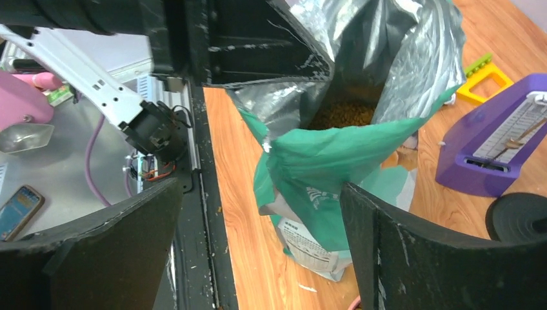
**Tell me how much farther the gripper must advance to line up with the bag seen at (392, 41). Report lengths in millimeters.**
about 109 millimeters

**How far are the tips of the gripper jaws from the purple metronome seen at (493, 139)? Report lengths in millimeters.**
about 366 millimeters

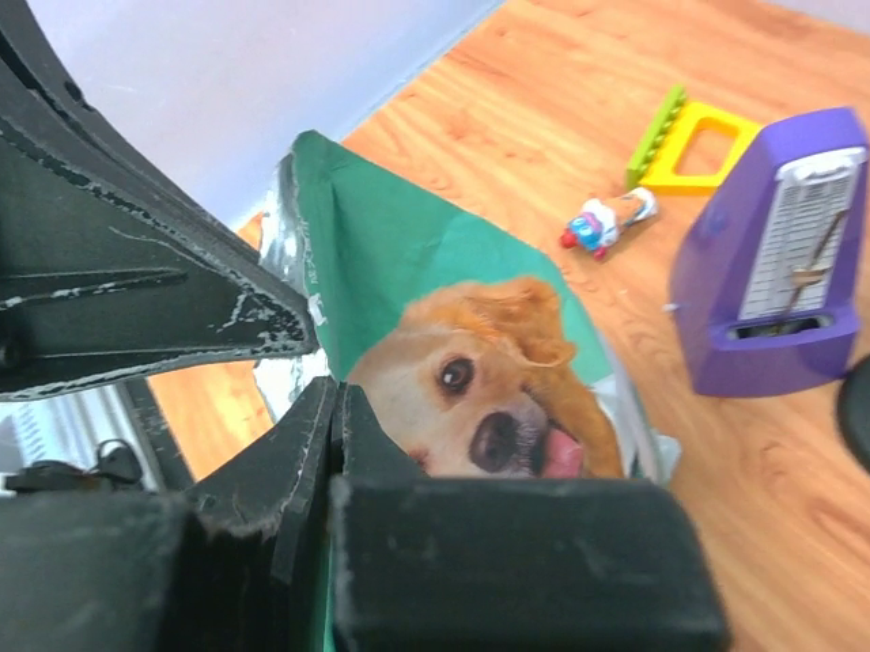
**Tell me how much farther the gripper must advance to line up with the purple metronome seen at (763, 277). Report lengths in millimeters.**
about 150 millimeters

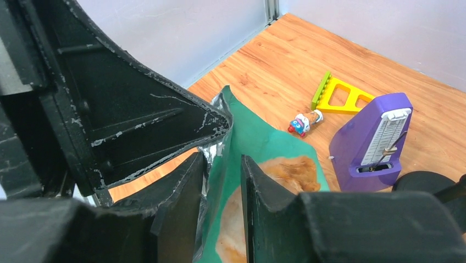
**Tell me how much farther the gripper must advance to line up with the purple metronome seen at (367, 142). Report lengths in millimeters.**
about 120 millimeters

